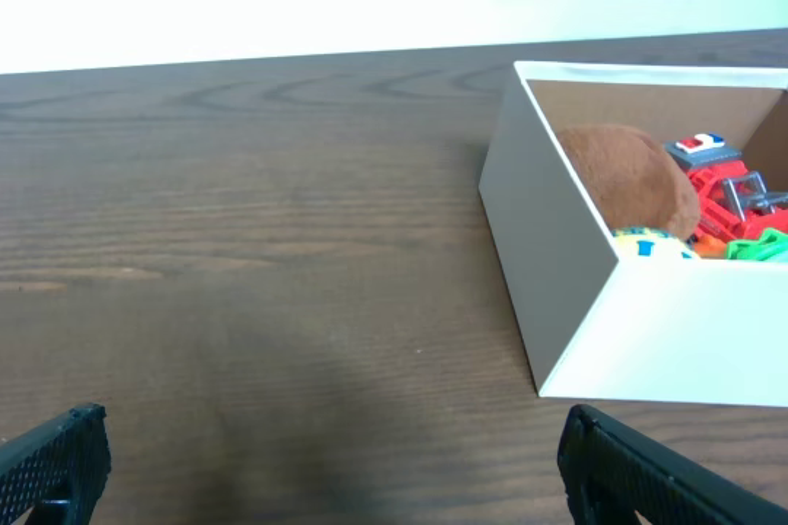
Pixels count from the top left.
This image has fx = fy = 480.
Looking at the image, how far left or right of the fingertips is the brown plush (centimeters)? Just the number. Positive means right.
16.6
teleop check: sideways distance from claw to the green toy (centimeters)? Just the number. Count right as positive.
20.6
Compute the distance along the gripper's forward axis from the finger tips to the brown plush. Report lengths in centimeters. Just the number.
17.1
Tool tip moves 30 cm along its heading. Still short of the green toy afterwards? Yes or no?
no
